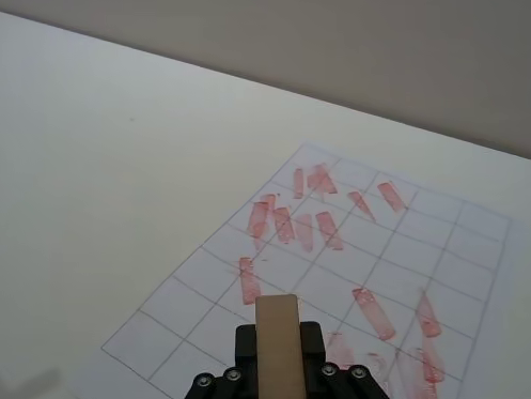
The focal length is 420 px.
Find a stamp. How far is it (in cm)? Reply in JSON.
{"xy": [278, 340], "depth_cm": 16.0}
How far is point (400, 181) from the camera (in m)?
0.37
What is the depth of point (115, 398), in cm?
23.8
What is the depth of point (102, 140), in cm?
41.0
